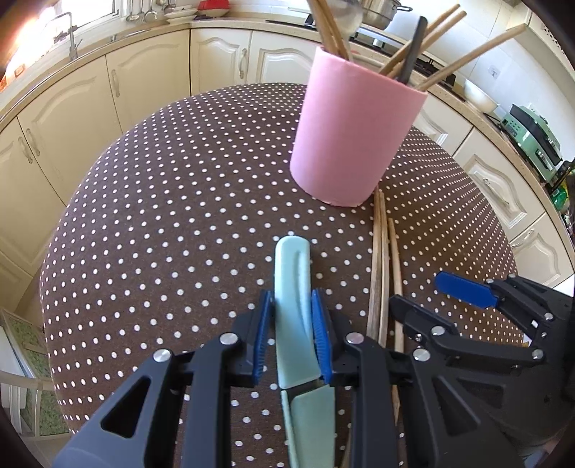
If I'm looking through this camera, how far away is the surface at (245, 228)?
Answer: It's 145mm away.
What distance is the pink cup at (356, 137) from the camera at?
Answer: 119mm from the camera.
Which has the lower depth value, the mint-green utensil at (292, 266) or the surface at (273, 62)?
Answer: It's the mint-green utensil at (292, 266).
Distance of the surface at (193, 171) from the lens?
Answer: Looks like 163mm.
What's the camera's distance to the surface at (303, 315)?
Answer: Maybe 109mm.
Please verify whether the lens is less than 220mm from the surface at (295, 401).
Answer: yes
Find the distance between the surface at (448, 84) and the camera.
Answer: It's 511mm away.
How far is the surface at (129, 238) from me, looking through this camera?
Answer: It's about 123mm away.
